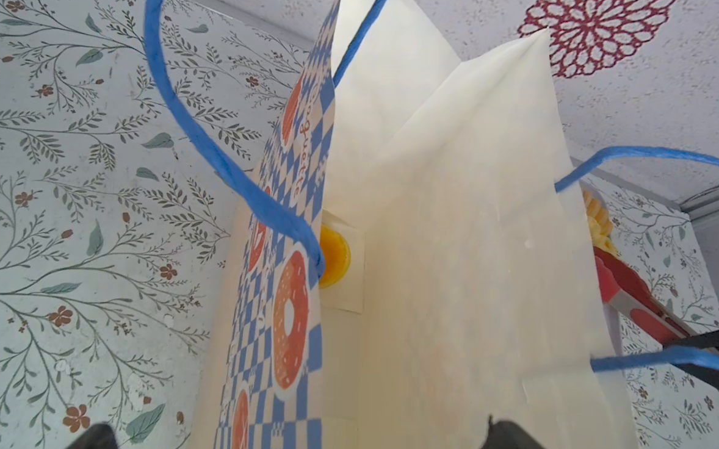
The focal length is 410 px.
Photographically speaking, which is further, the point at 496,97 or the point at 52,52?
the point at 52,52

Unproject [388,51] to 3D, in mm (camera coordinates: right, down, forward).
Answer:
(16, -99, 251)

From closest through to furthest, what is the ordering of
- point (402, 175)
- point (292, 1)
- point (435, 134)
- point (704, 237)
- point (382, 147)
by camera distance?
point (435, 134) → point (382, 147) → point (402, 175) → point (292, 1) → point (704, 237)

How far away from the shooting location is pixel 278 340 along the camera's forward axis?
15.5 cm

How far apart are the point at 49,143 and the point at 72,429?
0.786ft

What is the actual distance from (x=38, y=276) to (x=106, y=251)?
0.054 metres

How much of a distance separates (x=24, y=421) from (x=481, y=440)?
0.315 m

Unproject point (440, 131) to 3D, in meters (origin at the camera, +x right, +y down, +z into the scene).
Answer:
(0.056, -0.064, 0.307)

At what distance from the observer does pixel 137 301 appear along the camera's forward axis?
0.341 m

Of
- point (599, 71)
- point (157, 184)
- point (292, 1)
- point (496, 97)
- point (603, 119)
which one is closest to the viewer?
point (496, 97)

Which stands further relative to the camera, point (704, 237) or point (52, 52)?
point (704, 237)

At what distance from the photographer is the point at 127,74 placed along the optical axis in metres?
0.417

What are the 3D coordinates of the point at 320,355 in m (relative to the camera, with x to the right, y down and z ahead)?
(-0.013, 0.036, 0.120)

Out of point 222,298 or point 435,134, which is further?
point 222,298

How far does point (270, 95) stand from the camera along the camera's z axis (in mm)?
494

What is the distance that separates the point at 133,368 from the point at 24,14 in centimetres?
36.8

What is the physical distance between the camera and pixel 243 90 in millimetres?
480

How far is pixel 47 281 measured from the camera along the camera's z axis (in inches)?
12.35

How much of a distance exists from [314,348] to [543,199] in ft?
0.485

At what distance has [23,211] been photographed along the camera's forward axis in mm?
323

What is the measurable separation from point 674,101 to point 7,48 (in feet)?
2.872

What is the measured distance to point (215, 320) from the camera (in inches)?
14.19

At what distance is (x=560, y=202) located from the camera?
8.05 inches
